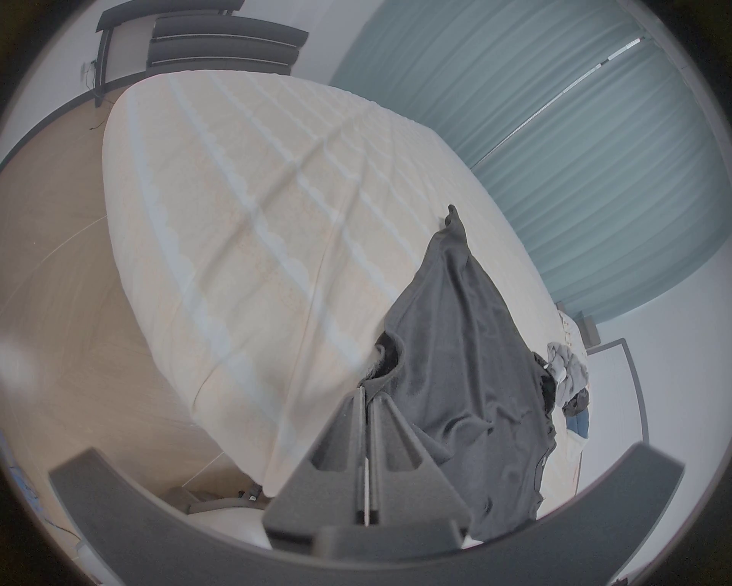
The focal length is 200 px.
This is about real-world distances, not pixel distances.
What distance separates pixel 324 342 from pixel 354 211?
151 millimetres

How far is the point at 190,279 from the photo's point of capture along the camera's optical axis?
10.7 cm

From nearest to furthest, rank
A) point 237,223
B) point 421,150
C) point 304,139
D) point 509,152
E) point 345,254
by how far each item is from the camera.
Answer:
point 237,223 < point 345,254 < point 304,139 < point 421,150 < point 509,152

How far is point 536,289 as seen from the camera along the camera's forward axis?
714mm

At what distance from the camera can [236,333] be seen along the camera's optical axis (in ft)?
0.37

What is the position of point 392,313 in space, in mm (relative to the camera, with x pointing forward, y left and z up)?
(185, -26, -19)

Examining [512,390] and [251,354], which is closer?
[251,354]

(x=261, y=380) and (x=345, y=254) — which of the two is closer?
(x=261, y=380)

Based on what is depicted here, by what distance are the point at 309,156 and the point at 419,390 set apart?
0.28m

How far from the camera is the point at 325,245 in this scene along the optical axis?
177mm

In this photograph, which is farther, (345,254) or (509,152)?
(509,152)

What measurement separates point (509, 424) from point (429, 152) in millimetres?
762

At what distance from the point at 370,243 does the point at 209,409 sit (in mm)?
203

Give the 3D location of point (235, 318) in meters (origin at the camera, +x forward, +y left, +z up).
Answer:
(0.115, 0.085, -0.017)

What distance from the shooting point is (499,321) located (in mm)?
312

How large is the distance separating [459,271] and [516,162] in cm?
146.7

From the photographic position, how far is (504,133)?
0.95 m

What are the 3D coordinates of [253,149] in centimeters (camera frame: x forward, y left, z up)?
(17.1, 12.3, 15.8)

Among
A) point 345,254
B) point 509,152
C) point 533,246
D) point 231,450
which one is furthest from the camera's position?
point 533,246

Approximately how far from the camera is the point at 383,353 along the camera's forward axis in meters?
0.16

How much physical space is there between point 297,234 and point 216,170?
10.5 cm

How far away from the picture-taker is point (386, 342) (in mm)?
164

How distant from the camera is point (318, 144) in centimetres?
23.1
